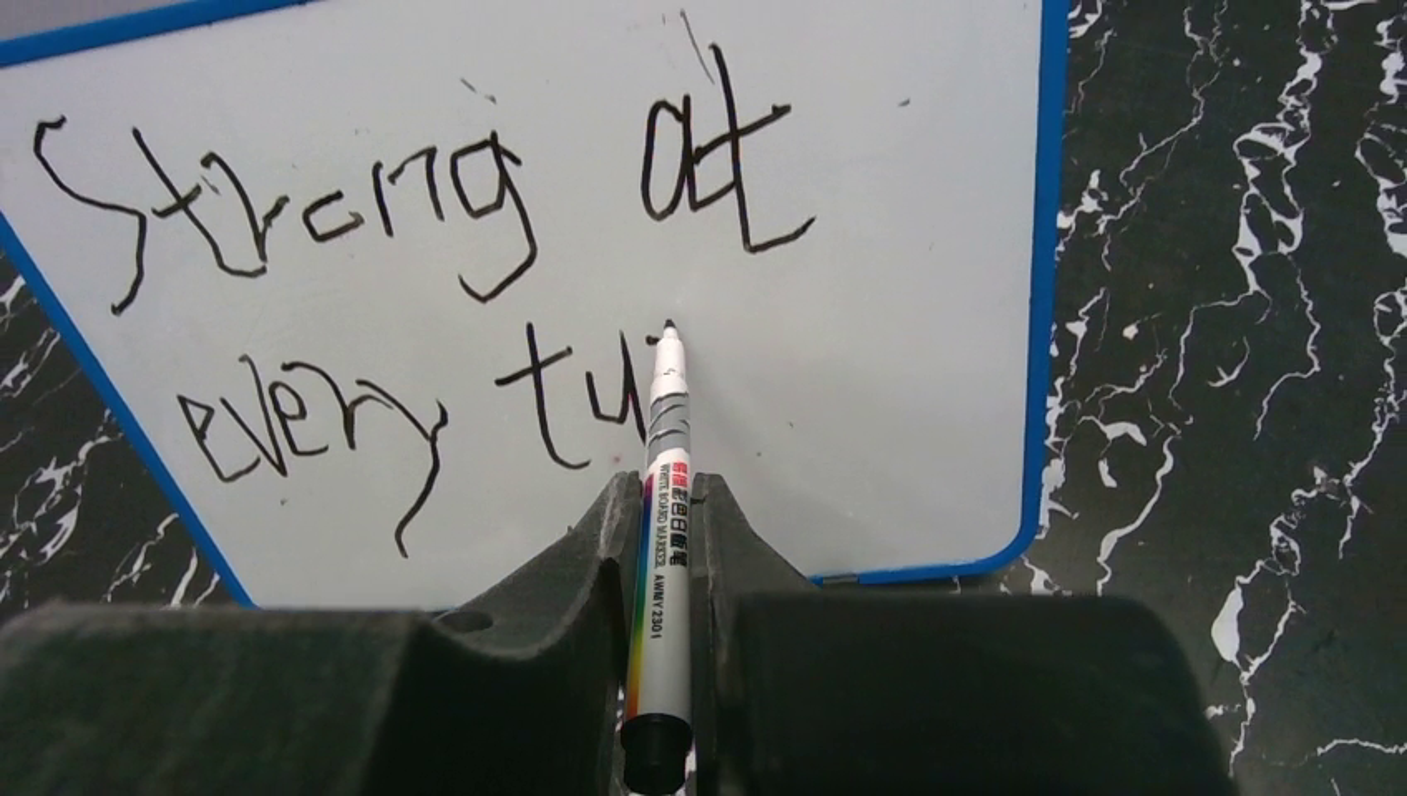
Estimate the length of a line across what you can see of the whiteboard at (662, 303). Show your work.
Physical size ≈ 30.0 cm
Edge pixels: (45, 303), (1049, 303)
Size in pixels = 1049 − 45 = 1004 px
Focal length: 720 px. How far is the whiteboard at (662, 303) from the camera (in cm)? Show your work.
Depth = focal length × physical size / size in pixels = 720 × 30.0 / 1004 = 21.5 cm
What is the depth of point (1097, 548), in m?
0.266
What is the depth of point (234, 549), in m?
0.262
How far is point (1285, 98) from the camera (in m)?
0.344
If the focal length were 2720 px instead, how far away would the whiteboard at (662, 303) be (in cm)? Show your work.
Depth = focal length × physical size / size in pixels = 2720 × 30.0 / 1004 = 81.3 cm
